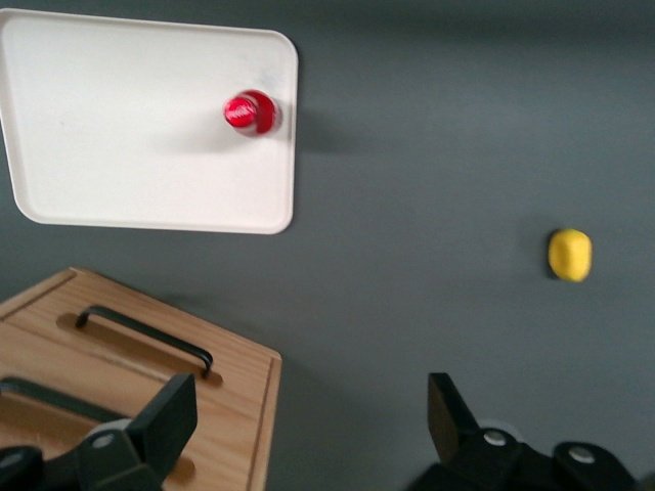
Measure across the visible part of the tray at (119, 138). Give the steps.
Actual span ≈ 27.1 cm
Opposite edges: (141, 228), (150, 21)
Span in pixels = √((150 - 141)² + (228 - 21)²) = 207 px
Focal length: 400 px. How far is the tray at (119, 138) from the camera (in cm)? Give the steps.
Distance from the camera = focal length · actual span / span in pixels = 400 · 27.1 / 207 = 52.4 cm
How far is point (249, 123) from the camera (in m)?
0.367
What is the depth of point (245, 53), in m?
0.507
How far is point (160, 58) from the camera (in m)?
0.503
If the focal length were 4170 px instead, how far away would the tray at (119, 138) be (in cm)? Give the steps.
Distance from the camera = focal length · actual span / span in pixels = 4170 · 27.1 / 207 = 545.9 cm
